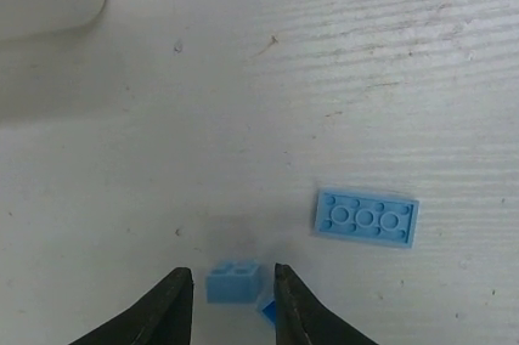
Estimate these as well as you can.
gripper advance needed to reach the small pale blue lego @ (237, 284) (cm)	0.5
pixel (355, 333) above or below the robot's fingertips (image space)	below
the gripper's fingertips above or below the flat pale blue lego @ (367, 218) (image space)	below
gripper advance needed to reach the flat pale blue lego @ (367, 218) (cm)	1.9
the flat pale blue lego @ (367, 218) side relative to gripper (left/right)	right
